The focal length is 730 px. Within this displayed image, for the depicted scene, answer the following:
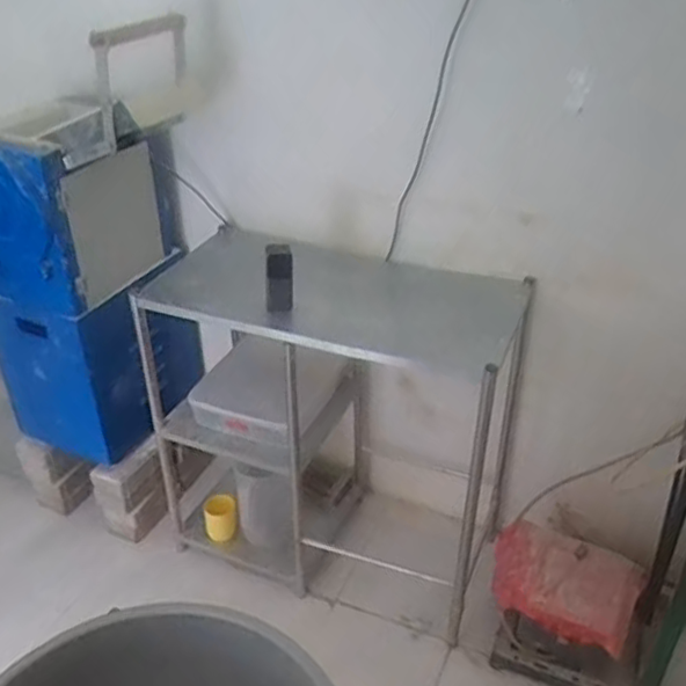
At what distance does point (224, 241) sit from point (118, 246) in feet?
1.003

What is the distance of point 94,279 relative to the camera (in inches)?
72.94

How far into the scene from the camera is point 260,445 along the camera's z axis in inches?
64.65

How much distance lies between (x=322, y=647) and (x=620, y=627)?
2.366 ft

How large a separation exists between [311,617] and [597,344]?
958mm

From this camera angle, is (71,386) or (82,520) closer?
(71,386)

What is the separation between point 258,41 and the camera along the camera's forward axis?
150.4cm

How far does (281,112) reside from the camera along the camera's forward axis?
5.146 feet

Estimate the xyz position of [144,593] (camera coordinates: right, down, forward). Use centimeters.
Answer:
(-50.7, 64.0, 187.3)

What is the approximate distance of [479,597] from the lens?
163.9cm

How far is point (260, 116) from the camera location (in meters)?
1.594

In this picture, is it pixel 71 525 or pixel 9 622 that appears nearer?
pixel 9 622

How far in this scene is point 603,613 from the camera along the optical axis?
5.039 ft

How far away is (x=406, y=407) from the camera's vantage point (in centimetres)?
188.6

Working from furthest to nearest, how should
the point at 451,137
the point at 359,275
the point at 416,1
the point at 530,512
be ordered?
the point at 530,512, the point at 359,275, the point at 451,137, the point at 416,1

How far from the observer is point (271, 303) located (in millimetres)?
1475

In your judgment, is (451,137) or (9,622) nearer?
(451,137)

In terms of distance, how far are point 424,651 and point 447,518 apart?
1.294 ft

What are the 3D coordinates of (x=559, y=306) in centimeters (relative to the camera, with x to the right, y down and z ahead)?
(46.2, -7.8, 157.0)

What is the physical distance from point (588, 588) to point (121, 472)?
1130 millimetres

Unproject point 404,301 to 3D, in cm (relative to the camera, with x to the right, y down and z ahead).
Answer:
(13.6, -9.0, 161.2)

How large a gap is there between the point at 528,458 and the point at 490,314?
462 mm

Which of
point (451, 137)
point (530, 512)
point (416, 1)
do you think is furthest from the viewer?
point (530, 512)
